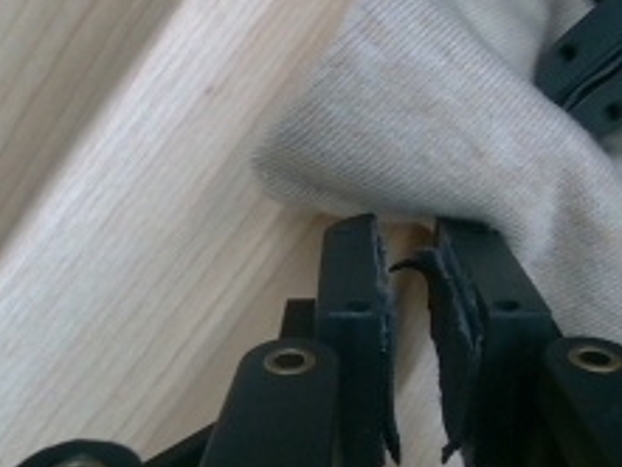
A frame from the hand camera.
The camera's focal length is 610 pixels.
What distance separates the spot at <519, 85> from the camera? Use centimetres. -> 8.5 centimetres
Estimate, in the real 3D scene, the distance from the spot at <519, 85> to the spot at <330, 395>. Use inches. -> 2.0 inches
